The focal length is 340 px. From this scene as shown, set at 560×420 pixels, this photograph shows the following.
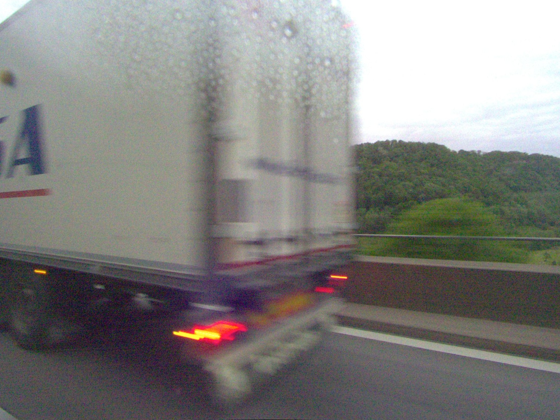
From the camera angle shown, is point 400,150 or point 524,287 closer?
point 400,150

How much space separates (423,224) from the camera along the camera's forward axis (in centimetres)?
1862

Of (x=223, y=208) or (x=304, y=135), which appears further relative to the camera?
(x=223, y=208)

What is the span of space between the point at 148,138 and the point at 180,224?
0.74 meters

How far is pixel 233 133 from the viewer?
2.26 m

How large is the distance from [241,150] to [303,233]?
680 millimetres

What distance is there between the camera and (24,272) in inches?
162

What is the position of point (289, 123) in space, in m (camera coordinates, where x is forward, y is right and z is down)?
(2.00, 0.06, -0.48)

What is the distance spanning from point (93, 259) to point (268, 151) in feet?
6.80

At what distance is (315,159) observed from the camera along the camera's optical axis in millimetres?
2266

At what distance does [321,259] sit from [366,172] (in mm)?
1200

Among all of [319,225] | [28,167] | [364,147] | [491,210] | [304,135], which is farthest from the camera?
[491,210]

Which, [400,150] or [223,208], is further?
[400,150]

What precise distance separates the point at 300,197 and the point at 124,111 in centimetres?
181

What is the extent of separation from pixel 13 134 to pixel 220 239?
11.1 feet

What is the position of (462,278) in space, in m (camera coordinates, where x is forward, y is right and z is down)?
(4.94, 2.57, 0.93)

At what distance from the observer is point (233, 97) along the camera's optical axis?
224 cm

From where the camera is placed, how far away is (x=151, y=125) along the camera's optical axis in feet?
8.78

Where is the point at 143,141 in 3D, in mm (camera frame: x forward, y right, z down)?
(2736, -1099, -531)

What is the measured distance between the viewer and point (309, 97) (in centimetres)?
220

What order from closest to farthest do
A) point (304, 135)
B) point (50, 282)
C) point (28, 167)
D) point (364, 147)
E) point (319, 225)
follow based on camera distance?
point (304, 135) → point (319, 225) → point (364, 147) → point (50, 282) → point (28, 167)

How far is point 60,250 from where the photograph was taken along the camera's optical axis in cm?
337

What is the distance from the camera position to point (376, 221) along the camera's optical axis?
11.6ft
